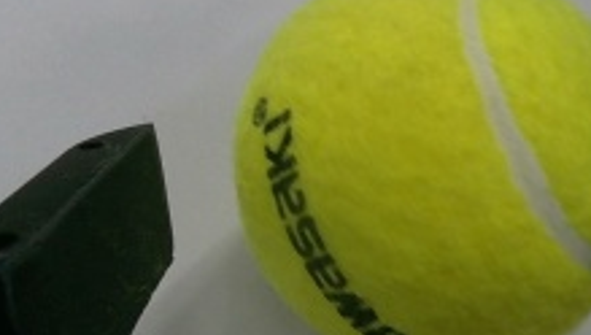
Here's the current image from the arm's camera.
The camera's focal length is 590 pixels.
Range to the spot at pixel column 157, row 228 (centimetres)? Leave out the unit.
9.5
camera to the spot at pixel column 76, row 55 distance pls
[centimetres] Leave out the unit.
15.1
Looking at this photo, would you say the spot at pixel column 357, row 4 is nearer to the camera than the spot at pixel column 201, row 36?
yes
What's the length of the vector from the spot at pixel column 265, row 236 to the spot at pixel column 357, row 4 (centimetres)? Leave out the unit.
3.4
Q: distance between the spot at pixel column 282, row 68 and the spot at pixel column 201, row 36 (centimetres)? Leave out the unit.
7.9
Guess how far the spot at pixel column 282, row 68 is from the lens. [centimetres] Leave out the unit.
8.1
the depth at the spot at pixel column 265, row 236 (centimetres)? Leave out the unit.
8.4
